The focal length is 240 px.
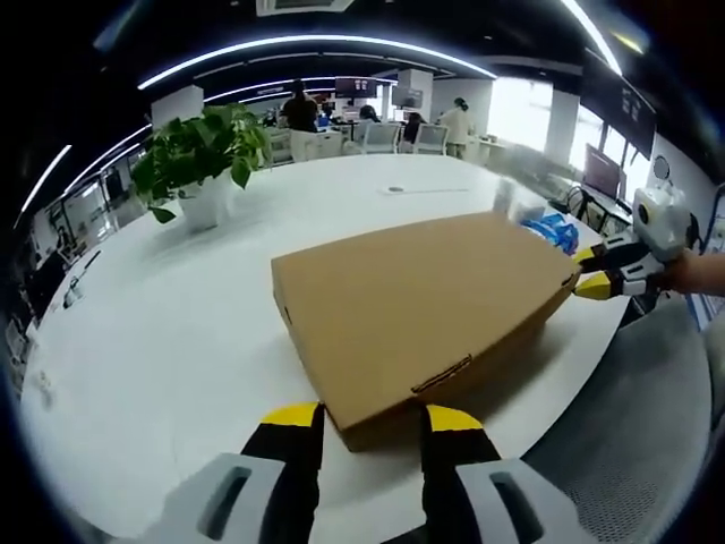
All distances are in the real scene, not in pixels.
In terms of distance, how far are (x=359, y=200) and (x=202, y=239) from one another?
1.243 ft

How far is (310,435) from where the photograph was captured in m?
0.078

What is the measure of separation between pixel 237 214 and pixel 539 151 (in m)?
4.807

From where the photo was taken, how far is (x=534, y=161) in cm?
301.1

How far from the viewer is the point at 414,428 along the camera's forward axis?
0.579 ft

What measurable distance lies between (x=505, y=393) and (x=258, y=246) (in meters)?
0.425

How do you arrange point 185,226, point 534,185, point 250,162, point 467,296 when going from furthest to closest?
point 534,185 > point 185,226 > point 250,162 > point 467,296

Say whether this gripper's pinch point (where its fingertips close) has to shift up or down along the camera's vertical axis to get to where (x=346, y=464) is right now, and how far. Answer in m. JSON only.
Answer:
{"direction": "down", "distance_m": 0.082}

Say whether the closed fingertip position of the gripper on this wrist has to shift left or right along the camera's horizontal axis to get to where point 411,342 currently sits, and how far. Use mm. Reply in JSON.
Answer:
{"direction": "right", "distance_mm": 23}

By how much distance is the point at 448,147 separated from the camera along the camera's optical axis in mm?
2970

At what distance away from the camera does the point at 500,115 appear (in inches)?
130.56

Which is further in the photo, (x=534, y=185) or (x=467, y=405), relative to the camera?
(x=534, y=185)

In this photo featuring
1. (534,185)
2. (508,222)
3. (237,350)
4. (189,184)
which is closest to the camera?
(237,350)

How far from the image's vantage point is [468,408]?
18.9 centimetres

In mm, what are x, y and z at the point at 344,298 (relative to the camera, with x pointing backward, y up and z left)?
(-152, -2, 18)

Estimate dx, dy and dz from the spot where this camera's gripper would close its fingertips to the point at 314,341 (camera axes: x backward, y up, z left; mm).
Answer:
(-4, 25, 30)

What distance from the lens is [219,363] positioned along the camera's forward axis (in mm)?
213

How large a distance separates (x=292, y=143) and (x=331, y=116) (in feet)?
9.935

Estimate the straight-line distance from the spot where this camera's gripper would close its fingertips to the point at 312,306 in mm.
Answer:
61

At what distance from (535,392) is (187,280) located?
0.515 metres

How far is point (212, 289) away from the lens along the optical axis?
0.298 metres

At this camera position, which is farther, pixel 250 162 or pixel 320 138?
pixel 320 138

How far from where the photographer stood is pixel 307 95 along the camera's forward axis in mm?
1881

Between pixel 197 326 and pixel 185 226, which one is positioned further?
pixel 185 226

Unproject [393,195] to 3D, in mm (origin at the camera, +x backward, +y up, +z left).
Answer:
(-571, 256, -50)

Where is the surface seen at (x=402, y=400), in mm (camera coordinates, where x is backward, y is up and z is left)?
(-101, -47, -13)

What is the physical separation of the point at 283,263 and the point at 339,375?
0.113 meters
